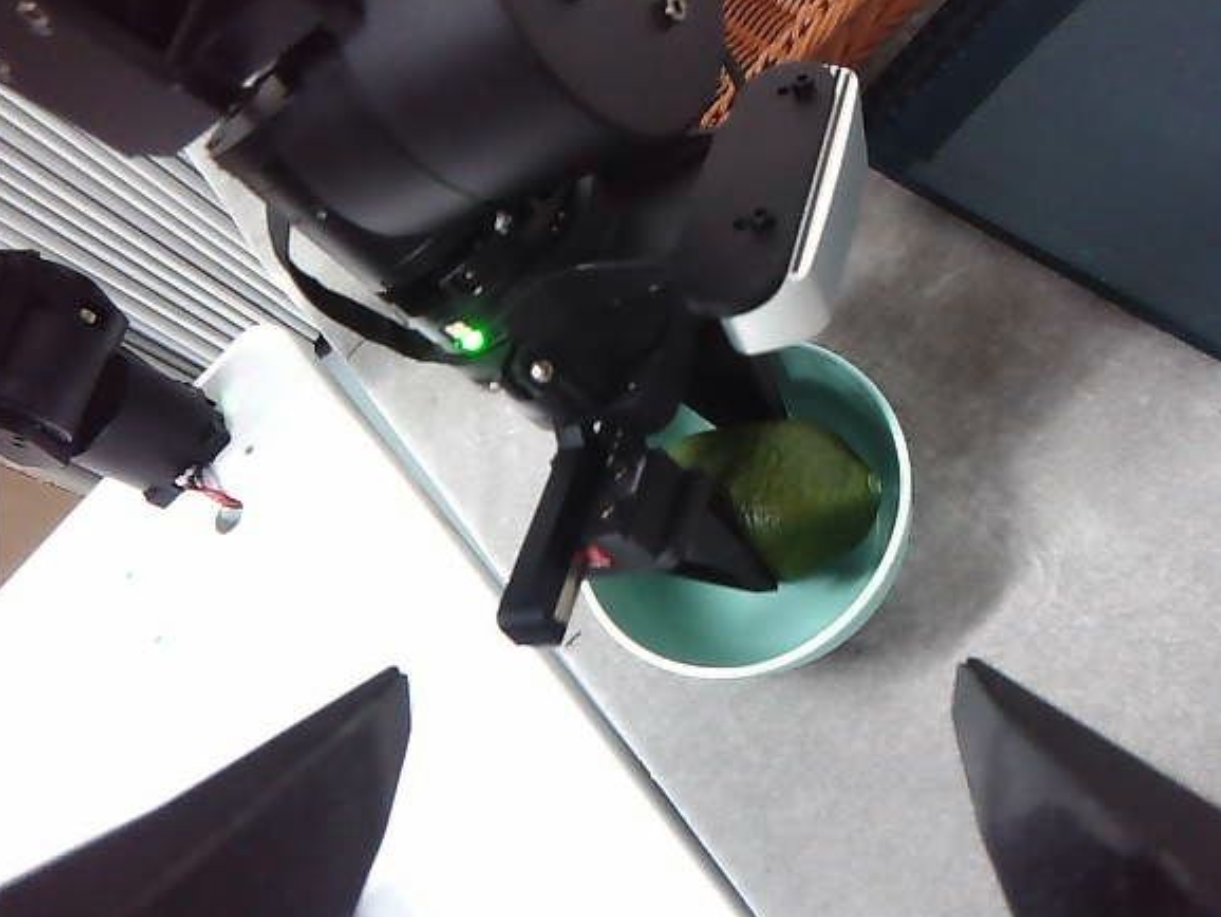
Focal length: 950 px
Q: If a spotlight crossed the photo starting at the left edge, would it light the basket near (827, 11) before or after lighting the centre?
A: after
Q: Suppose I mirror this picture across its horizontal axis. Would the dull green avocado then appear on the left or right?
A: right
